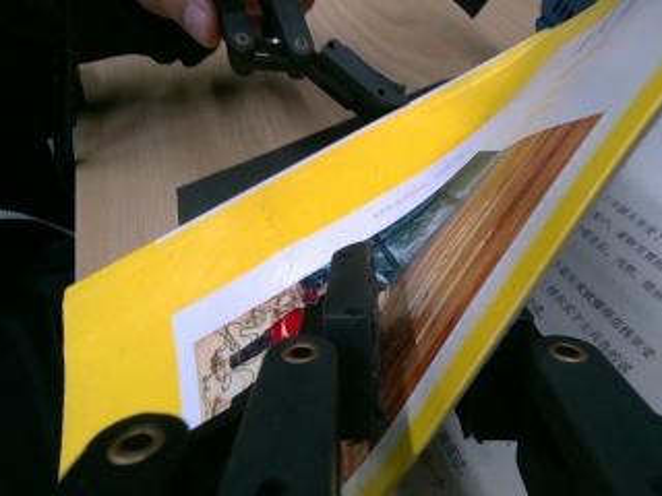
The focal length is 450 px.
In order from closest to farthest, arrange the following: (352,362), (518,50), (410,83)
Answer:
1. (352,362)
2. (518,50)
3. (410,83)

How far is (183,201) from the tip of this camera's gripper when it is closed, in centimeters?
13.6

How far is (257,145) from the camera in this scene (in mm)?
281

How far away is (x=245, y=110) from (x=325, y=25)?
0.10 meters

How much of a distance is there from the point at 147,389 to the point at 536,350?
0.13 meters

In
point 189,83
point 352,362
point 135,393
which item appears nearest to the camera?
point 352,362

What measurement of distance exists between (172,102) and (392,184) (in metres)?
0.24

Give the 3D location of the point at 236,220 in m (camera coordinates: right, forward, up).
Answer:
(-0.037, 0.182, 0.011)

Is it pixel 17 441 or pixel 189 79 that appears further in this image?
pixel 189 79

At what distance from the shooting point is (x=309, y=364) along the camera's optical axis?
0.216 ft

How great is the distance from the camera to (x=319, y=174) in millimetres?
181

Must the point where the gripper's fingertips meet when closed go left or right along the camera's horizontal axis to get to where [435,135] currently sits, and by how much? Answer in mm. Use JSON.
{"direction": "right", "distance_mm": 21}

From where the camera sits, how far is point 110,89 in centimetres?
38.1

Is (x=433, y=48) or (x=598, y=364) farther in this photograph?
(x=433, y=48)

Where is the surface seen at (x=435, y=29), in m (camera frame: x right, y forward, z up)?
(0.071, 0.298, 0.148)

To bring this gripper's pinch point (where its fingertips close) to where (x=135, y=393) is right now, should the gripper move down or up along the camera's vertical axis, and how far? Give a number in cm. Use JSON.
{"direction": "down", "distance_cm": 4.1}

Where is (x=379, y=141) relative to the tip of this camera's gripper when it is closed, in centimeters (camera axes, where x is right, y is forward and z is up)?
(0.1, 6.8, 4.9)

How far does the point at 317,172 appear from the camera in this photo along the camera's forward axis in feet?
0.60

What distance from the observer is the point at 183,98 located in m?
0.34

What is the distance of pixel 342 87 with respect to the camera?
0.622ft

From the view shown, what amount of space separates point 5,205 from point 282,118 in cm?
26.5

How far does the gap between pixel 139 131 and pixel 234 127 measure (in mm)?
80

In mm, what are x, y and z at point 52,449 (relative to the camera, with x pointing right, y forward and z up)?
(-135, 231, -98)

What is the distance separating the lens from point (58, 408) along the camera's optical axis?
0.25m

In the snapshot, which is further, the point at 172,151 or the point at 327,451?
the point at 172,151

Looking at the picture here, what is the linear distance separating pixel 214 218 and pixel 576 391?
0.512ft

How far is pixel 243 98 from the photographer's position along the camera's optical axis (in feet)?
1.04
